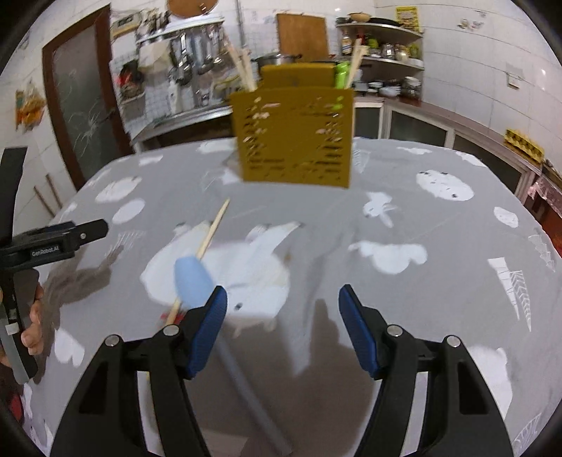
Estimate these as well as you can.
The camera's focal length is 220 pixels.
Query: Find the distance between the spatula @ (193, 279) and the camera.
Result: About 16.9 centimeters.
Query: Ranking the spot at pixel (147, 115) and the glossy green plastic handle @ (339, 75) by distance from the camera, which comes out farther?
Result: That would be the spot at pixel (147, 115).
Query: Work out which of the spot at pixel (160, 274) and the spot at pixel (141, 127) is closer to the camera.
Result: Going with the spot at pixel (160, 274).
Query: distance camera the spot at pixel (276, 397)
Result: That's 10.5 centimeters.
